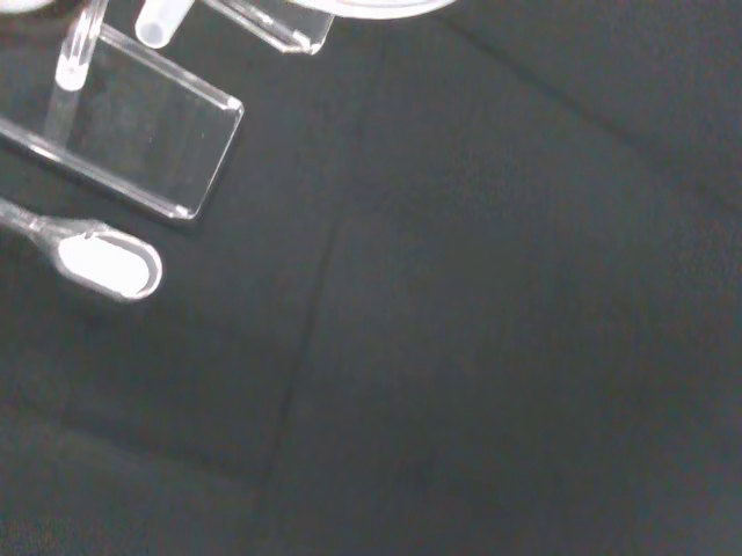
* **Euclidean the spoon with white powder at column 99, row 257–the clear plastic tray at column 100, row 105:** 3.9 inches
